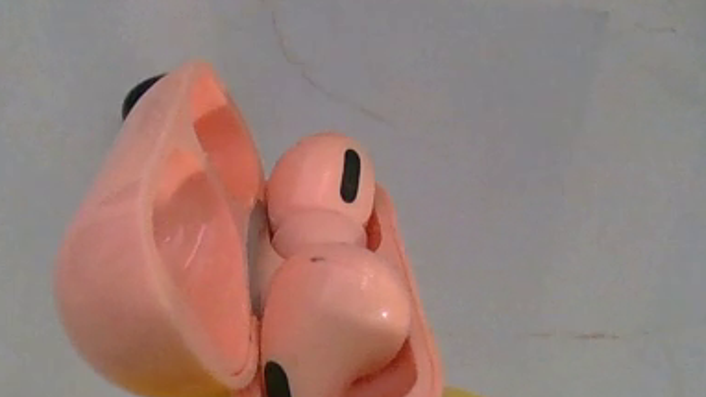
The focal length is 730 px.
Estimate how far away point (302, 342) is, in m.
0.070
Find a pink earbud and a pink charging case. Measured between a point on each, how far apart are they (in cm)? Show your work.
Pink earbud: at (337, 312), depth ≈ 6.9 cm
Pink charging case: at (152, 268), depth ≈ 5.9 cm
Difference in the image plane ≈ 1.6 cm
Depth difference = 6.9 − 5.9 = 1.0 cm
Straight-line distance = √(difference in the image plane² + depth difference²) = √(1.6² + 1.0²) = 1.9 cm
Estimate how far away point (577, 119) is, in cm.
36.5
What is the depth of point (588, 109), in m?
0.370
